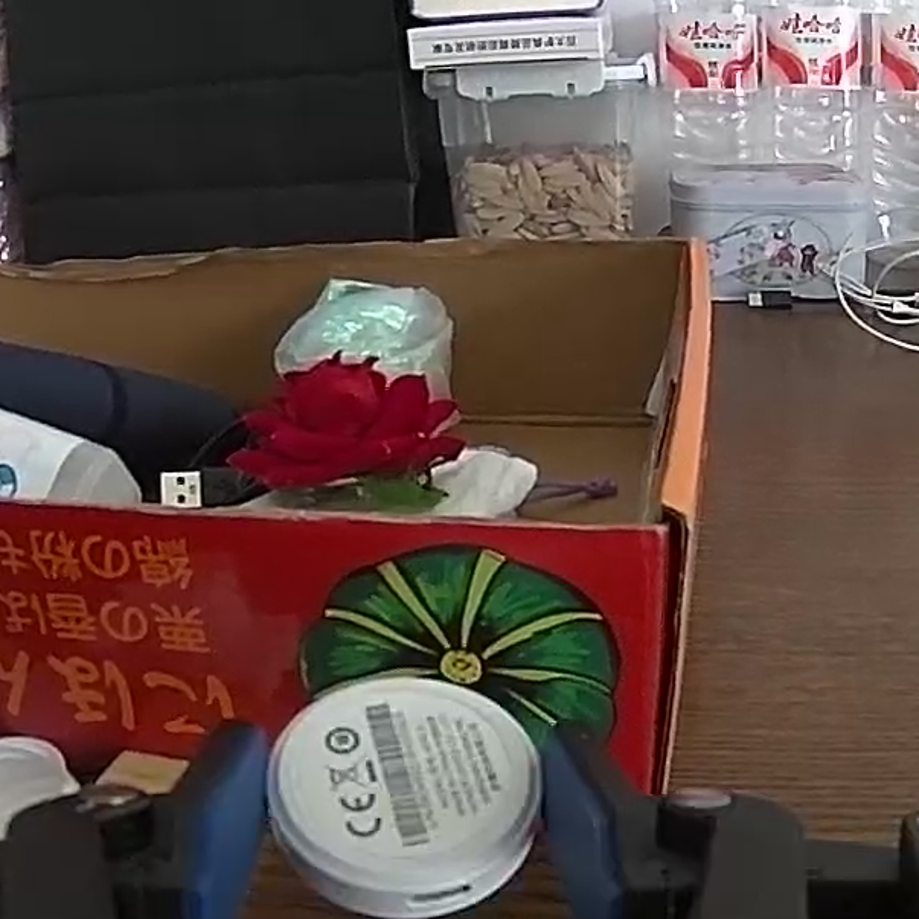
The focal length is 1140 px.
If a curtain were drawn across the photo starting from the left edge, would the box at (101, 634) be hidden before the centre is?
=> Yes
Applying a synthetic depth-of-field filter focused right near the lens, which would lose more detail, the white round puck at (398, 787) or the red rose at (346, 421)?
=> The red rose
